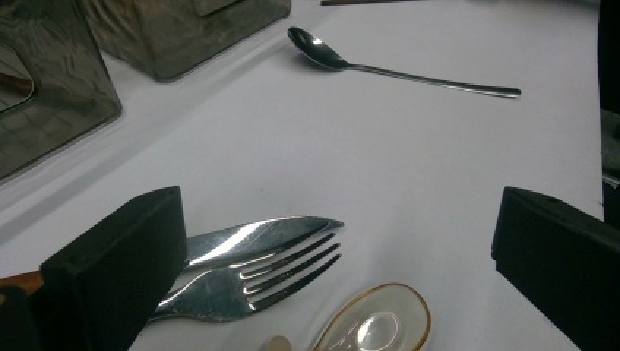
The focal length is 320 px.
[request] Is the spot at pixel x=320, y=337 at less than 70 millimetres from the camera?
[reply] No.
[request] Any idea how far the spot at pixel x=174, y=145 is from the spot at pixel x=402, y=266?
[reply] 136 millimetres.
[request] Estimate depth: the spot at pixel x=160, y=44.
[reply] 192 millimetres.
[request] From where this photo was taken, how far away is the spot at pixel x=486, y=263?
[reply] 150 millimetres.
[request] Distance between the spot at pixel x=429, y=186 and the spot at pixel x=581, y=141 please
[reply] 131 millimetres.
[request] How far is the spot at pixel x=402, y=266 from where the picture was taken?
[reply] 145 millimetres.
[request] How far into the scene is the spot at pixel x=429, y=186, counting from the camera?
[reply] 178 millimetres.
